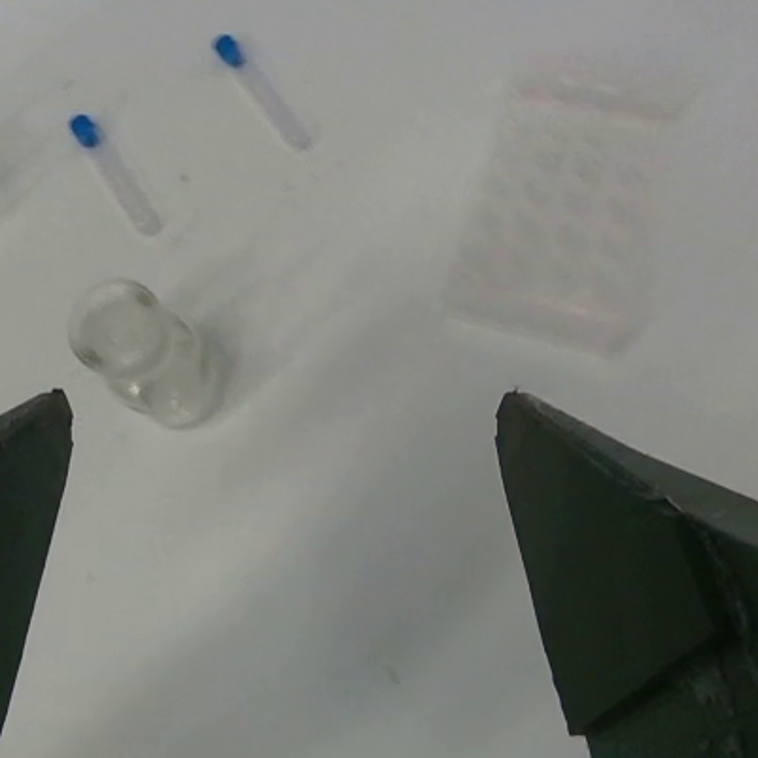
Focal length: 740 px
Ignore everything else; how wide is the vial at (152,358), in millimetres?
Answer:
Approximately 40 mm.
